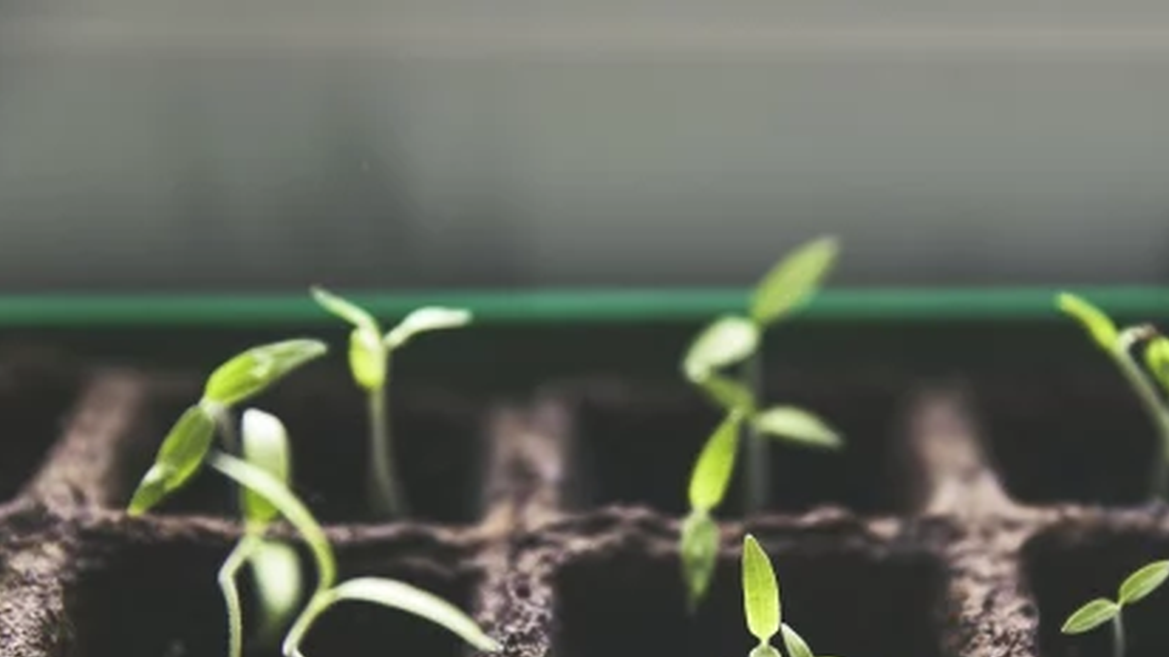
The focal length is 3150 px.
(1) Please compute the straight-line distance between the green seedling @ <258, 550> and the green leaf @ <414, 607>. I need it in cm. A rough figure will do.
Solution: approx. 2 centimetres
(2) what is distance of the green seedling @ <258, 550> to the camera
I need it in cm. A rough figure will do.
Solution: approx. 32 centimetres
